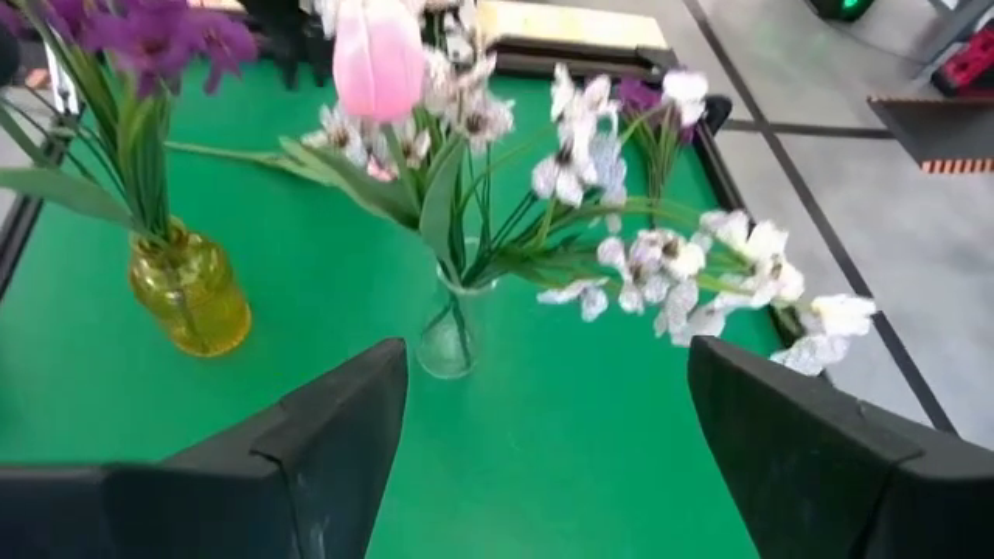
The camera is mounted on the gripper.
(1) Which side of the leaf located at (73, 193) are the gripper jaws on in the image, right or left?
Solution: right
(2) Hey, if someone wanted to slide the vase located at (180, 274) so it lines up with the gripper, would they push it right or left in the photo?
Solution: right
(3) Along the camera's depth axis, is the leaf closer or farther than the vase?
Solution: closer
